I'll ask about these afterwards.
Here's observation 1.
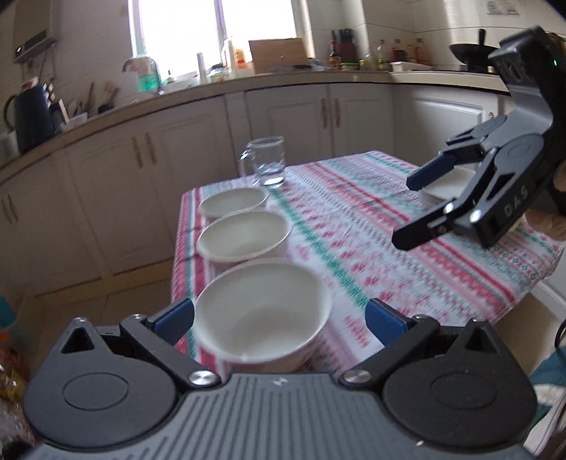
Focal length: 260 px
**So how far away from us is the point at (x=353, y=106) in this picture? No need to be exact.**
112cm

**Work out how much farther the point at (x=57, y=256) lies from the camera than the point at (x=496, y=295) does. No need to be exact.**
80cm

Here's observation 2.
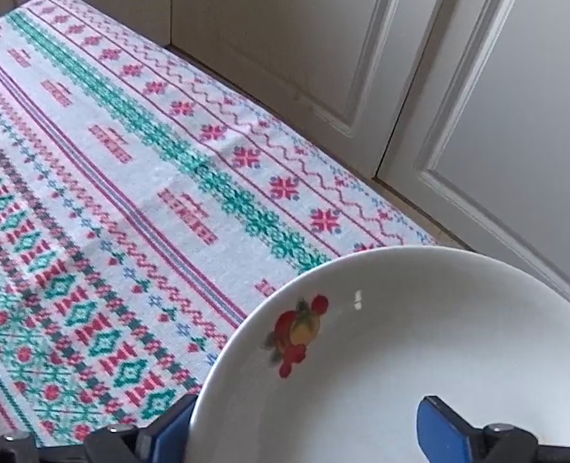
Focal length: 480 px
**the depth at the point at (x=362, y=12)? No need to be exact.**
72cm

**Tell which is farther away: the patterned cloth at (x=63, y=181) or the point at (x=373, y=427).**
the patterned cloth at (x=63, y=181)

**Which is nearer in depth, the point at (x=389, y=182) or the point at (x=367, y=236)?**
the point at (x=367, y=236)

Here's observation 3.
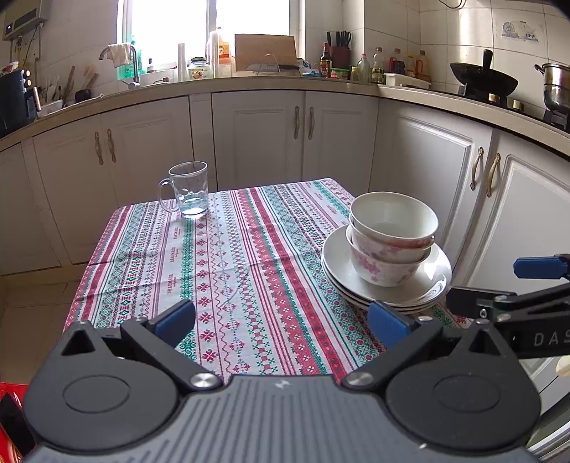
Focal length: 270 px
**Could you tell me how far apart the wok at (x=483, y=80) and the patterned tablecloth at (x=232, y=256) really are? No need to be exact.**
107cm

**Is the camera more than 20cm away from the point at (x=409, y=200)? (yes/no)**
yes

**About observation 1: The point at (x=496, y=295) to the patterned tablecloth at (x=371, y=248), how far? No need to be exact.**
18cm

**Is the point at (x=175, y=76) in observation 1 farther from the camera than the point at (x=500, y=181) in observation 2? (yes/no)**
yes

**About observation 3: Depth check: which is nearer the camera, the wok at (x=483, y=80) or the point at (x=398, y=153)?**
the wok at (x=483, y=80)

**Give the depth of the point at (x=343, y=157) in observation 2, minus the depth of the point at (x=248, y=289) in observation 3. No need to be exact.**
59cm

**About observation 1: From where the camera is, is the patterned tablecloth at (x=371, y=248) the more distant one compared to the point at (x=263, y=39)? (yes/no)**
no

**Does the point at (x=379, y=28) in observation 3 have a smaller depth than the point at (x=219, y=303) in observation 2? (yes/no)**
no

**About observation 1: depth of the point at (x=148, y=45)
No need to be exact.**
114cm

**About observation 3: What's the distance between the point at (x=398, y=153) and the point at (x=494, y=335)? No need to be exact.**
115cm

